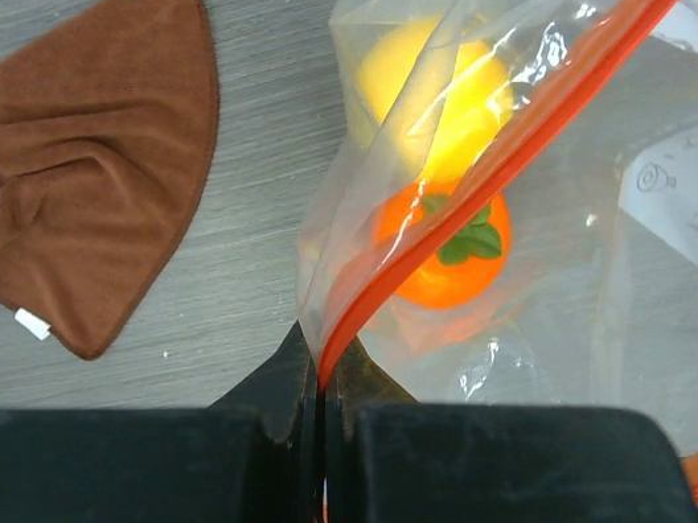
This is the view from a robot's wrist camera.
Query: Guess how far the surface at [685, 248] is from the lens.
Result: About 35.1 centimeters.
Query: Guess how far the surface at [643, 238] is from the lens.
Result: About 35.0 centimeters.
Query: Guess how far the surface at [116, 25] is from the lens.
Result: About 31.9 centimeters.
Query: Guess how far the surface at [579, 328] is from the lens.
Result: About 36.6 centimeters.
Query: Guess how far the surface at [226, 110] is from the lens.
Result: About 33.5 centimeters.
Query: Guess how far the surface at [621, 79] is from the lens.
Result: About 32.4 centimeters.
